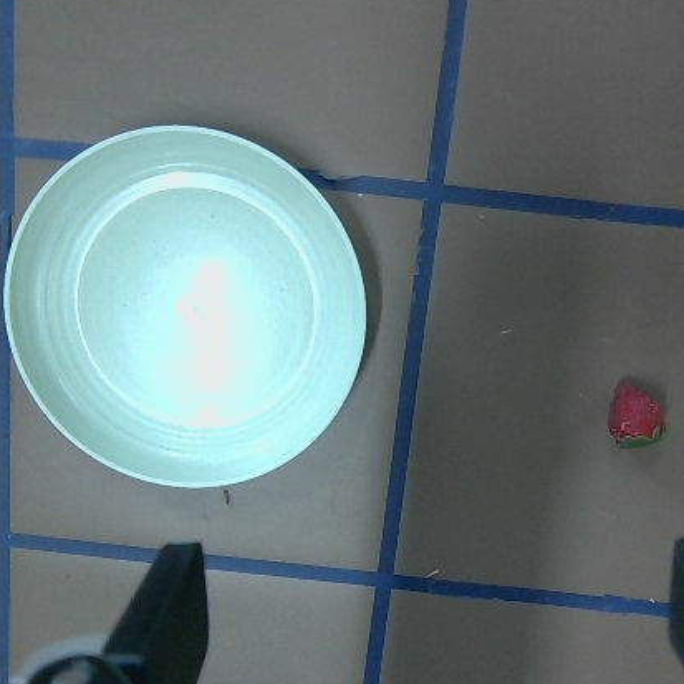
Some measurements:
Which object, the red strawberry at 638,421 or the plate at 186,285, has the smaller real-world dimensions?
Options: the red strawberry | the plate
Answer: the red strawberry
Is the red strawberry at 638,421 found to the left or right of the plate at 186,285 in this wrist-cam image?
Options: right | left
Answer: right
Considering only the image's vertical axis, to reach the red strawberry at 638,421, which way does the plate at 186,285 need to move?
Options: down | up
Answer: down
